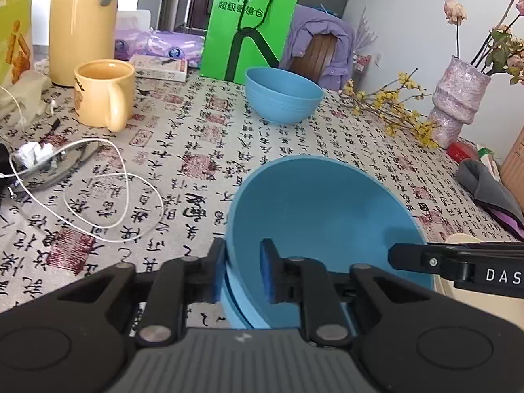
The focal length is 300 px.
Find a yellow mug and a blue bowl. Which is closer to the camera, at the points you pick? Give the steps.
Yellow mug: pixel (105, 85), depth ≈ 35.5 cm
Blue bowl: pixel (285, 98), depth ≈ 45.7 cm
Compare the depths: 35.5 < 45.7
Closer: yellow mug
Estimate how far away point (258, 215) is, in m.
0.191
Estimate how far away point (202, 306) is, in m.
0.228
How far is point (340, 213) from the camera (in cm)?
21.7
